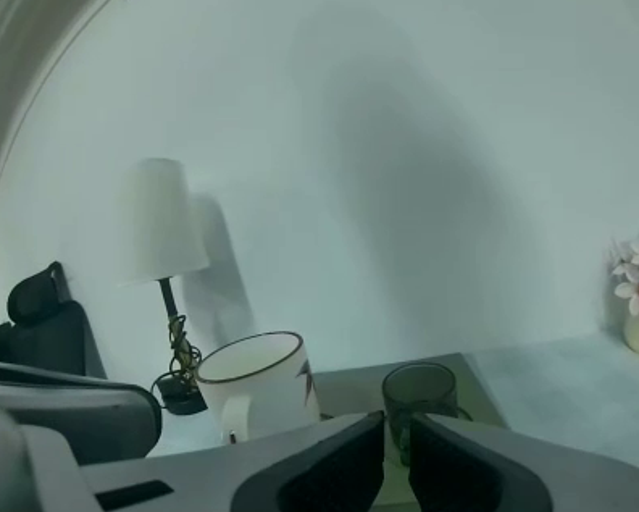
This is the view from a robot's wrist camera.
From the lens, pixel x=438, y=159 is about 12 inches away.
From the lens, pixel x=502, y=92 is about 10 inches away.
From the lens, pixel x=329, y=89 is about 14 inches away.
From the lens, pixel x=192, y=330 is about 19 inches away.
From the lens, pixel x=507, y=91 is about 10 inches away.
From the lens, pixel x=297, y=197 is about 15 inches away.
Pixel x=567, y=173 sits 9 inches from the camera.
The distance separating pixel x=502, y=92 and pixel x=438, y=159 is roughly 6 inches.
